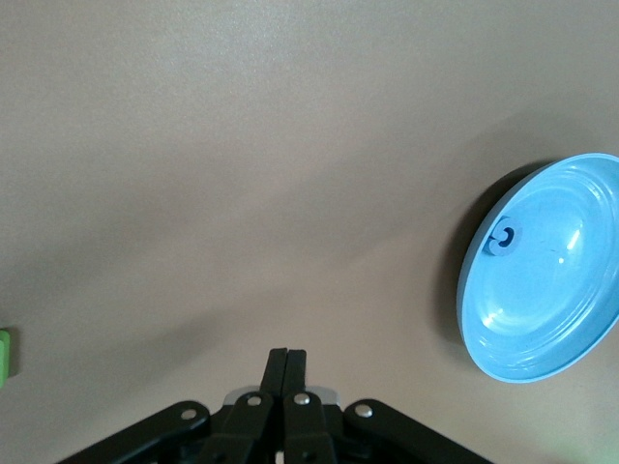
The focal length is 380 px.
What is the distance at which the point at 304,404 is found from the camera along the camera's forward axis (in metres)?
0.114

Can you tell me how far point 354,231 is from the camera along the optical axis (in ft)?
0.832

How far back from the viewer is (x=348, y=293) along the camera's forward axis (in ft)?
0.874

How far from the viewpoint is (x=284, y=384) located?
0.128 m

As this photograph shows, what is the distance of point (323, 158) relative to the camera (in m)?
0.231

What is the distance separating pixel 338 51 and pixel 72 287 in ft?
0.659

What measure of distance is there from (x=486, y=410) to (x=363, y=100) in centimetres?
31.5

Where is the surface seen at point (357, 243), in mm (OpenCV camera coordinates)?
(31, 7, 257)

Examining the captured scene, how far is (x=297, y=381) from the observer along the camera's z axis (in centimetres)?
13.0

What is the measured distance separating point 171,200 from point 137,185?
0.019m

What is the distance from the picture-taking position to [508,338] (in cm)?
32.7

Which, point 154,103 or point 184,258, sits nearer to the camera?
point 154,103

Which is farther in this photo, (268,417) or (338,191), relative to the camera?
(338,191)

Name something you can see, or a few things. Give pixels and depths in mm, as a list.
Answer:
- blue plate (546,320): 338 mm

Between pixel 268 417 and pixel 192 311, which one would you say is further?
pixel 192 311

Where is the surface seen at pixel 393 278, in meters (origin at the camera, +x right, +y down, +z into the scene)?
(0.060, 0.033, 0.276)

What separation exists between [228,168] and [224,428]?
0.148 m

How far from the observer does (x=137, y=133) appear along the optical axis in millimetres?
194
